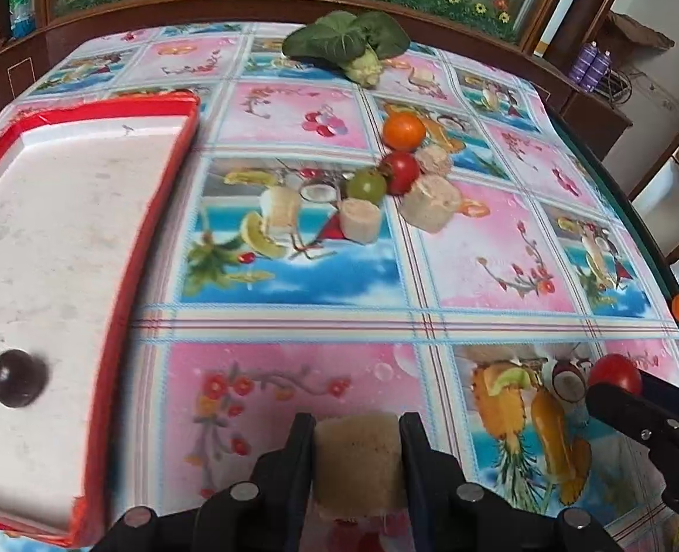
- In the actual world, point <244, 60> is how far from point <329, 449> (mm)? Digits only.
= 438
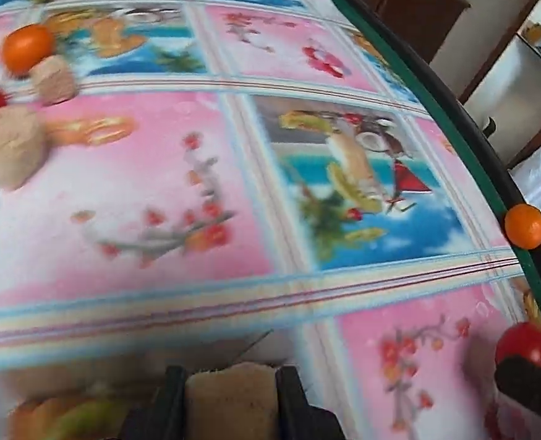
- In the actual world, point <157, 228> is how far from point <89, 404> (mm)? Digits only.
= 78
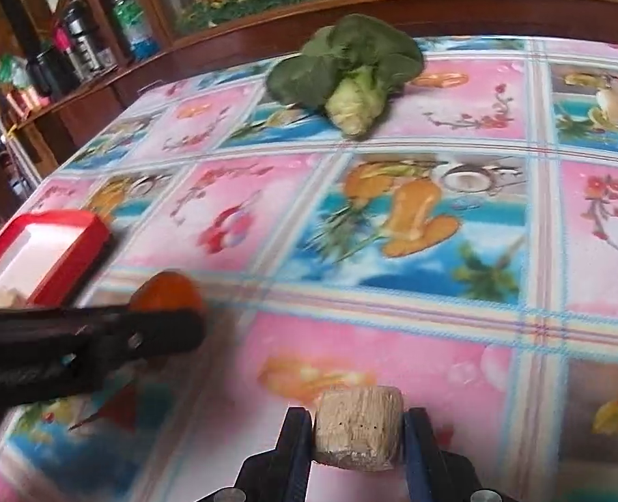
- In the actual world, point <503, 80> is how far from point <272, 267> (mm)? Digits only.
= 256
